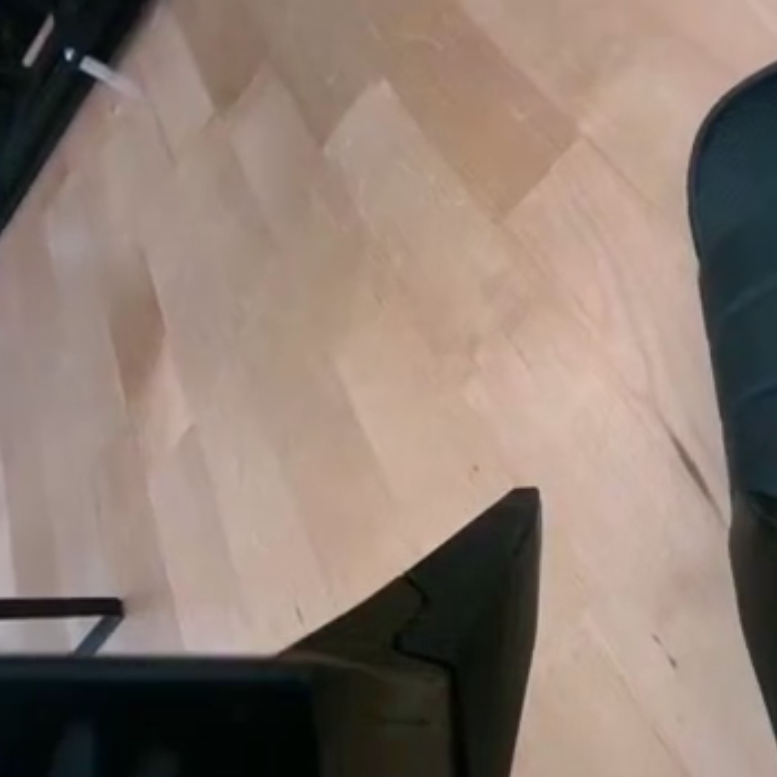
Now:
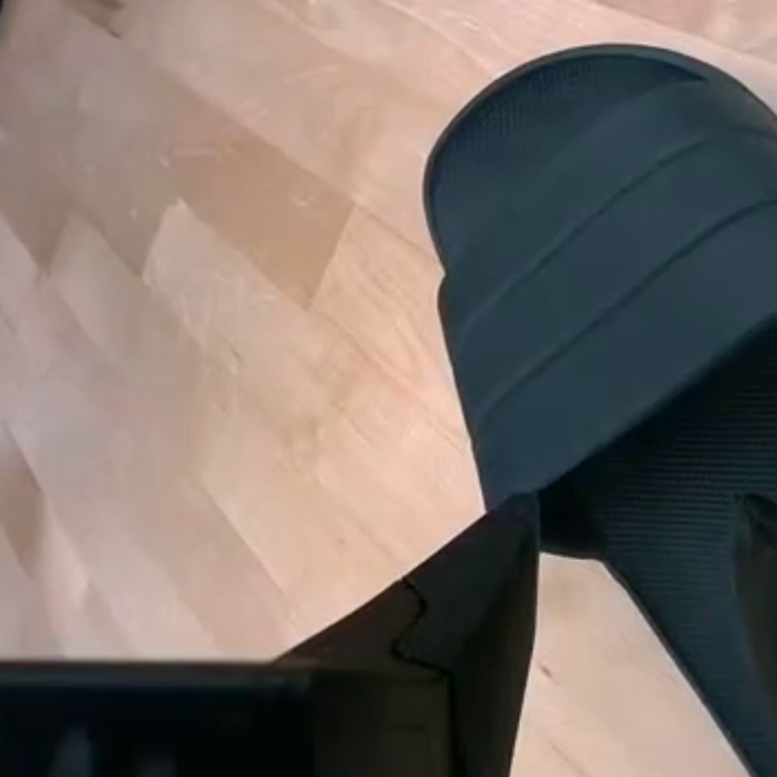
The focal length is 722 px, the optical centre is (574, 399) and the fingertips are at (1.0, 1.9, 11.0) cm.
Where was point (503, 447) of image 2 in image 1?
[767, 444]
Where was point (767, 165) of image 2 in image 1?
out of view
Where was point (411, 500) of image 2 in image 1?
[564, 452]
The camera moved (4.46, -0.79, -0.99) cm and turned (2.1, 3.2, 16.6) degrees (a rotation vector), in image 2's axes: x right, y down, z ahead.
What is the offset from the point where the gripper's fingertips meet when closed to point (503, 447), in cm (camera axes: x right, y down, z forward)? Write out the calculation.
Same point in image 1: (767, 444)
Lens distortion: small
Corrected for the turn = (767, 444) rotated by (-2.1, -3.2, -16.6) degrees = (734, 419)
Disparity in x = 734 − 503 = 231 px
Pixels from centre = 734 − 574 = 160 px
Depth = (focal length × move right − pixels from centre × move ahead) ÷ disparity = (722 × 4.46 − 160 × (-0.99)) ÷ 231 = (3220.12 − (-158.4)) ÷ 231 = 3378.52 ÷ 231 = 14.6 cm
Right of the camera = (x − centre x) × depth ÷ focal length = (503 − 574) × 14.6 ÷ 722 = -1.4 cm
Down from the camera = (y − centre y) × depth ÷ focal length = (447 − 399) × 14.6 ÷ 722 = 1.0 cm
From the fingertips = (right, down, depth) − fingertips = (-1.4, 1.0, 14.6) − (1.0, 1.9, 11.0) = (-2.4, -0.9, 3.6) cm
Between the fingers? no
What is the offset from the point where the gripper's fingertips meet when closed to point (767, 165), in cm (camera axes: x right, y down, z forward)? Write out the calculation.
Same point in image 1: out of view, so can't triangulate
Estimated depth ≈ 13.9 cm
Right of the camera = (x − centre x) × depth ÷ focal length = (767 − 574) × 13.9 ÷ 722 = 3.7 cm
Down from the camera = (y − centre y) × depth ÷ focal length = (165 − 399) × 13.9 ÷ 722 = -4.5 cm
From the fingertips = (right, down, depth) − fingertips = (3.7, -4.5, 13.9) − (1.0, 1.9, 11.0) = (2.7, -6.4, 2.9) cm
Between the fingers? no
